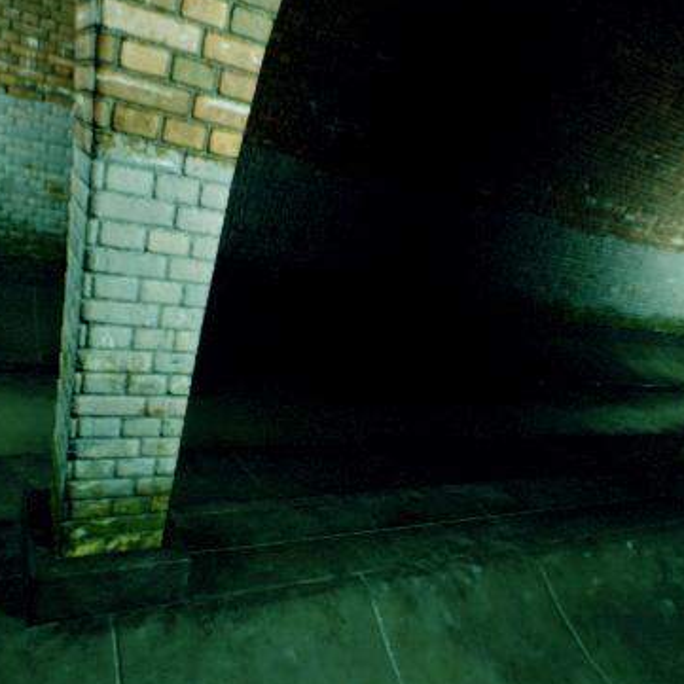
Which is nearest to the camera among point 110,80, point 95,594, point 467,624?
point 110,80

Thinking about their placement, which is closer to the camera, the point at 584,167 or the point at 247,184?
the point at 247,184

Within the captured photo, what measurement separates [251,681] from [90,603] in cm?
75

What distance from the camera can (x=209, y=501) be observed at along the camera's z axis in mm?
3621

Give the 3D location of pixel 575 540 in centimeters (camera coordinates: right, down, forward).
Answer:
(156, 135, 401)

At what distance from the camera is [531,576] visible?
359 cm

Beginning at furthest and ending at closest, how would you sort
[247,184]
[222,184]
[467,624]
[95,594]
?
1. [247,184]
2. [467,624]
3. [95,594]
4. [222,184]

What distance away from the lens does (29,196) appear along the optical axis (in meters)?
6.34

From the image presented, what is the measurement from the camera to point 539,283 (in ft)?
34.0

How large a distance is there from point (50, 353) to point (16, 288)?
1.08 meters

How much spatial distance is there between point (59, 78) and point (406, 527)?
545 cm

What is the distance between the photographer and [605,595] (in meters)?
3.76

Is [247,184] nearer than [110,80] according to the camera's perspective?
No

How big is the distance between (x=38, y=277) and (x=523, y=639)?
5.87 meters

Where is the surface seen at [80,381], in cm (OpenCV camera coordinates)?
(-95, 15, 219)

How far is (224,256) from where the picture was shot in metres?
7.57

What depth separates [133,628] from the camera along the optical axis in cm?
245

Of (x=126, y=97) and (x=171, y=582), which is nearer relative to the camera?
(x=126, y=97)

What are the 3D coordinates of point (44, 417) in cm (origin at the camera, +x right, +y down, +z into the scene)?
(-240, 63, 484)

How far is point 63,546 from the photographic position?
2.40 m

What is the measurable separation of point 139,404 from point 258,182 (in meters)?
5.53

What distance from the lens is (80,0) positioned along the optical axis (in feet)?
6.90

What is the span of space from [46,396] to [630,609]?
475cm
